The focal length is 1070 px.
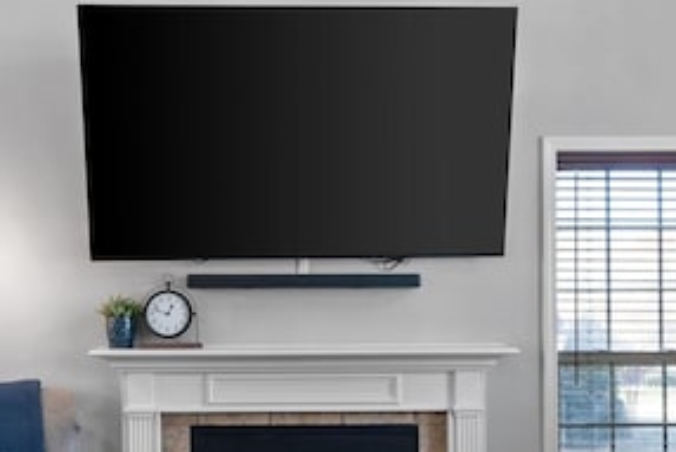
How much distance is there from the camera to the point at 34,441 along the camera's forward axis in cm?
385

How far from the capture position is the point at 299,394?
425cm

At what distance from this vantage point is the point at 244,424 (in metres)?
4.27

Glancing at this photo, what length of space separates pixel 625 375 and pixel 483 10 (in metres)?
1.62

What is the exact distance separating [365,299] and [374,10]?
1155 millimetres

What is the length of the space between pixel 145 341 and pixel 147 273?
289 mm

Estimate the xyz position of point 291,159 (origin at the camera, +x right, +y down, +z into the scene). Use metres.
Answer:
(-0.19, -0.26, 4.29)

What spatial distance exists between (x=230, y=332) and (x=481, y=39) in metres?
1.54

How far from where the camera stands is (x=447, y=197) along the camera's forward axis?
170 inches

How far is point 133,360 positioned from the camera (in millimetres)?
4169

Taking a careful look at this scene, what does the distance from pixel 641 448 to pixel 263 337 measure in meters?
1.66

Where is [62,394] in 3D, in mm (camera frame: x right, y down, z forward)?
(-1054, 642, 4016)

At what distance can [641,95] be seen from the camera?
454 cm

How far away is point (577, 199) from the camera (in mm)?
4530

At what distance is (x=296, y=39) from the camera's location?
4.25 meters

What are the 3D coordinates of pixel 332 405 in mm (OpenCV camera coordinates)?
(-24, 725, 4259)

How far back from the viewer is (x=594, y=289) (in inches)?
178

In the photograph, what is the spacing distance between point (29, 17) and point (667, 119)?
106 inches
